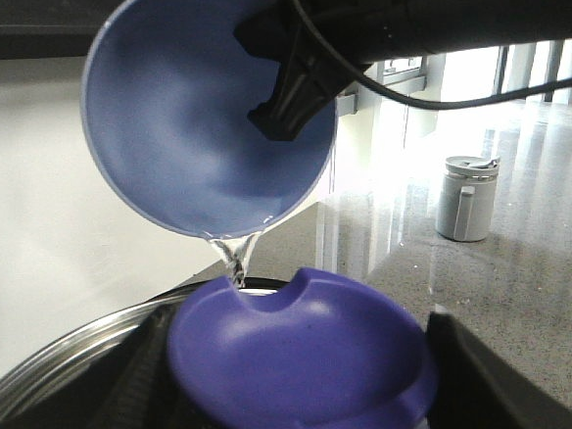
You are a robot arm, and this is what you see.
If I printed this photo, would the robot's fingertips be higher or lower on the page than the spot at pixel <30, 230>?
lower
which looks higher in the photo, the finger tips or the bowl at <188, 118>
the bowl at <188, 118>
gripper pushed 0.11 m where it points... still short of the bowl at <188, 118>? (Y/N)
Y
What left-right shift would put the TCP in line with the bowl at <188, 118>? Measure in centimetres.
left 7.1 cm
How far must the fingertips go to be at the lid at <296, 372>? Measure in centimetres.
0.7 cm
